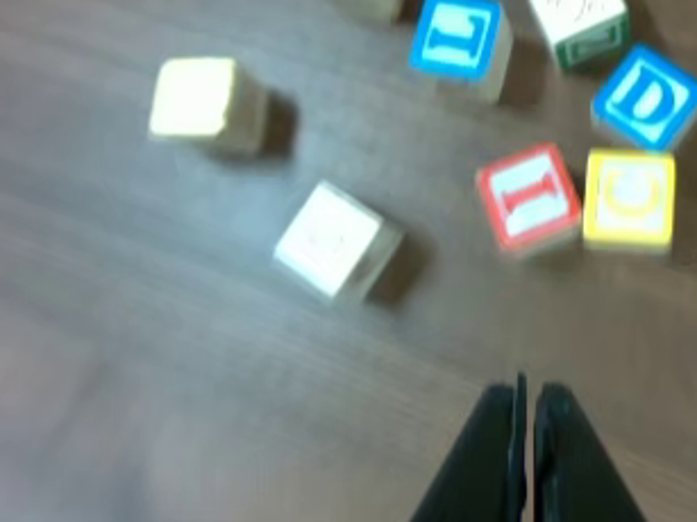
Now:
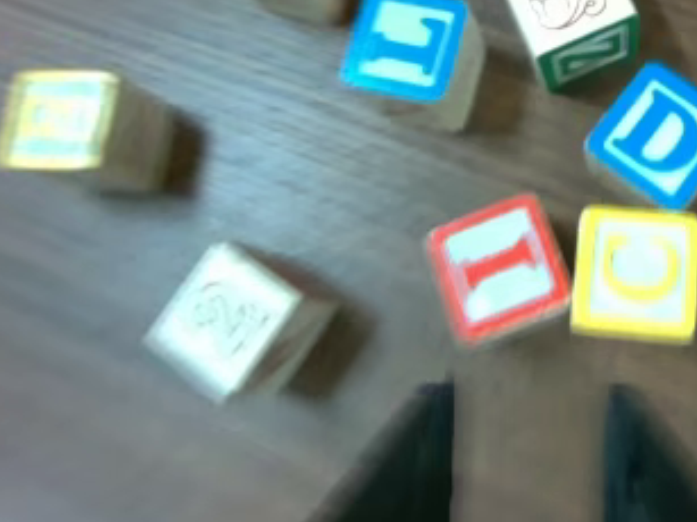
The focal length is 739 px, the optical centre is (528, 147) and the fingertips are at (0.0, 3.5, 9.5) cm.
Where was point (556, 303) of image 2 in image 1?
[571, 221]
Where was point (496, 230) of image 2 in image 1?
[527, 169]
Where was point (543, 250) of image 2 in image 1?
[561, 183]
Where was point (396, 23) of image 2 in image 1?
[448, 20]
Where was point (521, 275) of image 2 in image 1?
[545, 202]
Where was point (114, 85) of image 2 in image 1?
[235, 68]
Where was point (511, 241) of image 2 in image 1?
[538, 177]
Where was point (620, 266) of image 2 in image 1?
[617, 192]
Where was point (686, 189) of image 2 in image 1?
[665, 138]
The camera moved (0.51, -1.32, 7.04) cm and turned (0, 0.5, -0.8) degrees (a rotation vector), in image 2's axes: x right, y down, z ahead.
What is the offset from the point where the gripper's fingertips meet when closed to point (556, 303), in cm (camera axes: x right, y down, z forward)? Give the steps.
In image 1: (571, 221)
Lens distortion: small
Corrected for the turn = (571, 221) rotated by (0, -0.5, 0.8) degrees = (563, 222)
Shift in y = 222 - 303 = -81 px
Pixels from centre = 222 - 147 = 75 px
Depth = (focal length × move down - pixels from centre × move ahead) / shift = (739 × (-1.32) - 75 × 7.04) / (-81) = (-975.48 - 528) / (-81) = -1503.48 / (-81) = 18.6 cm
Right of the camera = (x - centre x) × depth / focal length = (556 - 528) × 18.6 / 739 = 0.7 cm
Down from the camera = (y - centre y) × depth / focal length = (303 - 147) × 18.6 / 739 = 3.9 cm
From the fingertips = (right, down, depth) - fingertips = (0.7, 3.9, 18.6) - (0.0, 3.5, 9.5) = (0.7, 0.4, 9.1) cm
Between the fingers? no
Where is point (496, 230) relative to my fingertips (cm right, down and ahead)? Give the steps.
In image 1: (527, 169)
Lens distortion: small
Corrected for the turn = (527, 169) rotated by (0, -0.5, 0.8) degrees = (520, 169)
Shift in y = 169 - 230 = -61 px
Pixels from centre = 169 - 147 = 22 px
Depth = (focal length × move down - pixels from centre × move ahead) / shift = (739 × (-1.32) - 22 × 7.04) / (-61) = (-975.48 - 154.88) / (-61) = -1130.36 / (-61) = 18.5 cm
Right of the camera = (x - centre x) × depth / focal length = (496 - 528) × 18.5 / 739 = -0.8 cm
Down from the camera = (y - centre y) × depth / focal length = (230 - 147) × 18.5 / 739 = 2.1 cm
From the fingertips = (right, down, depth) - fingertips = (-0.8, 2.1, 18.5) - (0.0, 3.5, 9.5) = (-0.8, -1.4, 9.0) cm
Between the fingers? no
